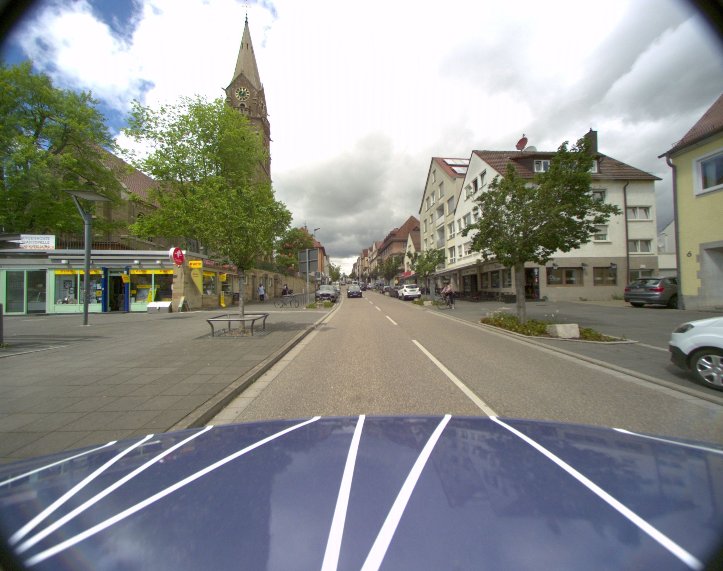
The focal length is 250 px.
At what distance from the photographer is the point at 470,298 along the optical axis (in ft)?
79.7

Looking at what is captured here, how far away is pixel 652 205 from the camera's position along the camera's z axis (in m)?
18.5

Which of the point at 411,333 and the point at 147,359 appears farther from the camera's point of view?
the point at 411,333

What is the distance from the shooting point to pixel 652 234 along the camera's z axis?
1845cm

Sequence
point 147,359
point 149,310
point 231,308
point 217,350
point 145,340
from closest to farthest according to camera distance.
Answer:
point 147,359
point 217,350
point 145,340
point 149,310
point 231,308

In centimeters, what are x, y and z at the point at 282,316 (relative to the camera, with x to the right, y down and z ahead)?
(-433, 153, 1364)

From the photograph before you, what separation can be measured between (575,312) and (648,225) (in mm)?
12879

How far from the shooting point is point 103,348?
6424mm

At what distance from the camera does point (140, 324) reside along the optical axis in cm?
1089

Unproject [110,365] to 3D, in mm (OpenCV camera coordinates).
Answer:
(-5049, 1551, 5087)

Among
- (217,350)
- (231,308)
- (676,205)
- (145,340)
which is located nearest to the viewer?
(217,350)

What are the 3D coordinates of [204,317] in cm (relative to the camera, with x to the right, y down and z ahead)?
(-822, 154, 1314)

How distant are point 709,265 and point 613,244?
28.2 feet

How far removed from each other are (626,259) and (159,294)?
103ft

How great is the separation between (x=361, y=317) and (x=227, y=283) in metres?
13.3

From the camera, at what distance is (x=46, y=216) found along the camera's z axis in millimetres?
17960

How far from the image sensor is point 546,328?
8.01 meters

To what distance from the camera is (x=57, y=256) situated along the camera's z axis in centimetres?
1431

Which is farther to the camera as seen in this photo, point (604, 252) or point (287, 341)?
point (604, 252)

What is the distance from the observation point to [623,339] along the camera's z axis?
7026mm

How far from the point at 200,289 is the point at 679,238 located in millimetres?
25206

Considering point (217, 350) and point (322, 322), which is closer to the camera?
point (217, 350)

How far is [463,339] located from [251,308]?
15.1 metres
